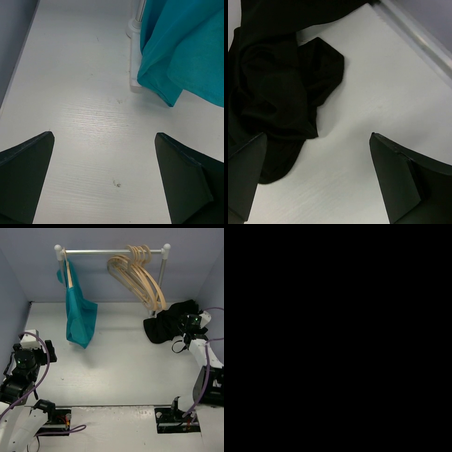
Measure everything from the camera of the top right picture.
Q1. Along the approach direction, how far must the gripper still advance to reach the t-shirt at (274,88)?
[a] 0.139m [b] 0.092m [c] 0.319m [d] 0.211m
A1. b

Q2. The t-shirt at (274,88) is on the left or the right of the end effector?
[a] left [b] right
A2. a

